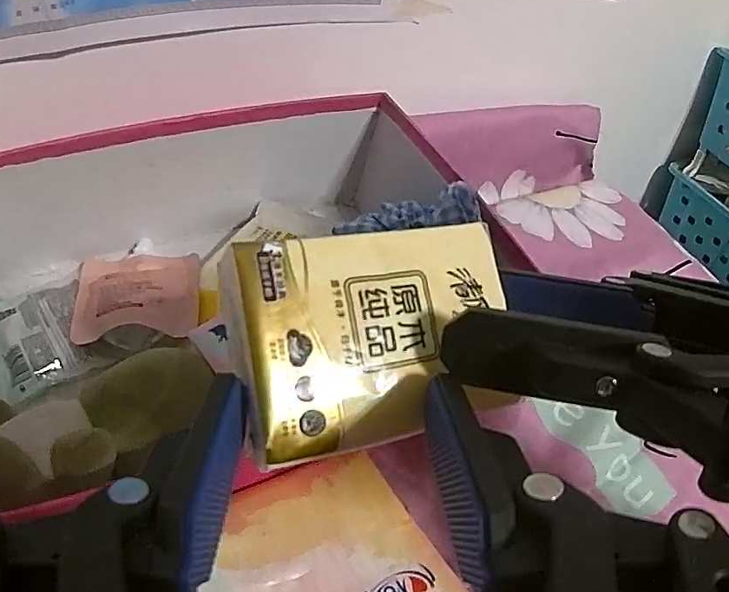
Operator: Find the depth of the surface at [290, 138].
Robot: 11.9 inches from the camera.
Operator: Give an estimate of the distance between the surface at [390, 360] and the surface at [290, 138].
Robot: I get 8.4 inches.
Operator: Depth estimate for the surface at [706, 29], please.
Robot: The camera is 22.5 inches from the surface at [706, 29].
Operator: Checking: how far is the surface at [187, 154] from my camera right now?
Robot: Roughly 10.8 inches from the viewpoint.
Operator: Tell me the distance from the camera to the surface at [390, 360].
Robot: It's 4.9 inches away.
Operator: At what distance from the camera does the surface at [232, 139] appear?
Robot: About 11.1 inches from the camera.
